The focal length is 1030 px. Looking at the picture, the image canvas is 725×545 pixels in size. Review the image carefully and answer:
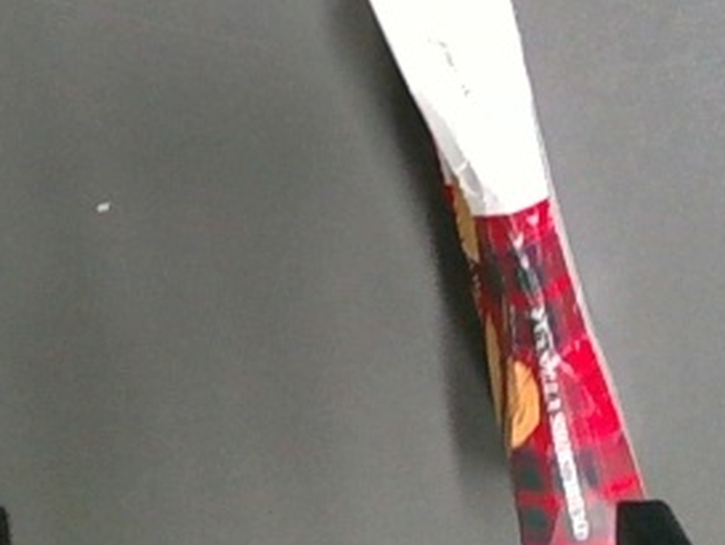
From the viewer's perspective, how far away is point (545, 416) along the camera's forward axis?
0.298 metres

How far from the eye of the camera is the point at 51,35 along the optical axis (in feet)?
1.348

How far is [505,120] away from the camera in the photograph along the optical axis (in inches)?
11.24

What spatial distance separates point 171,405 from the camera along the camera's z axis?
0.437m

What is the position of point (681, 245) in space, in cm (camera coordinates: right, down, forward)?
(12.1, -1.0, 38.9)

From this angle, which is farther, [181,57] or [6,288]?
[6,288]

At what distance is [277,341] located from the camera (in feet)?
1.389

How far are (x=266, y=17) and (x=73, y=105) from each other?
88 mm

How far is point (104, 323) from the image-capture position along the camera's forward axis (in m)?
0.434

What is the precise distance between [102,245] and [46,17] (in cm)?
9.5

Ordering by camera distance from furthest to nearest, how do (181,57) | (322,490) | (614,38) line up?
(322,490) → (181,57) → (614,38)

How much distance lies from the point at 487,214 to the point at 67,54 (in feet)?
0.684

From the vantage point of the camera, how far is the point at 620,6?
374 mm

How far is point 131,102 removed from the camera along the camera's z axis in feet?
1.351

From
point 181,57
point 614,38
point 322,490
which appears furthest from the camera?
point 322,490

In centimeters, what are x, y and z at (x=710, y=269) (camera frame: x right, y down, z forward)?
(13.2, -0.1, 38.9)

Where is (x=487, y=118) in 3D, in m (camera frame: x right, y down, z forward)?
(0.035, -0.043, 0.285)

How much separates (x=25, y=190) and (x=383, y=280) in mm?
153

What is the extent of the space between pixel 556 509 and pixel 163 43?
9.10 inches

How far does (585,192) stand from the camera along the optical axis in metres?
0.391

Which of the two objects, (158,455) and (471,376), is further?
(158,455)

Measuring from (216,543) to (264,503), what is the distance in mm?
29

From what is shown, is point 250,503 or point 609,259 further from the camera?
point 250,503
